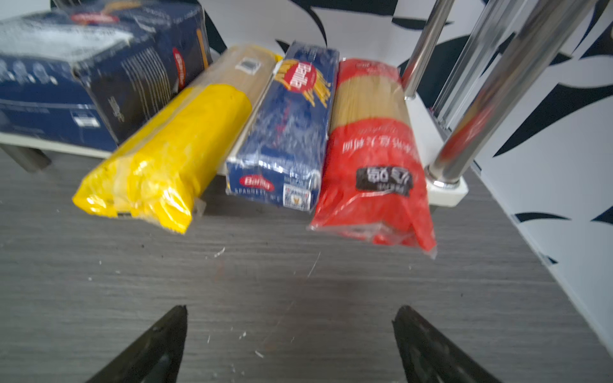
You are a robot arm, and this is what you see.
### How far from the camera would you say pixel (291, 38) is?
Roughly 38.6 cm from the viewpoint.

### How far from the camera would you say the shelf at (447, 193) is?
Roughly 18.5 cm from the viewpoint.

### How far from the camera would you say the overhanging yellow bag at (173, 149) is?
Roughly 15.3 cm from the viewpoint.

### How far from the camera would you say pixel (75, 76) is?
Roughly 14.8 cm from the viewpoint.

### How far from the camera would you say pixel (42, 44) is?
Roughly 17.7 cm from the viewpoint.

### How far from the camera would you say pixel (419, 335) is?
Roughly 7.8 cm from the viewpoint.

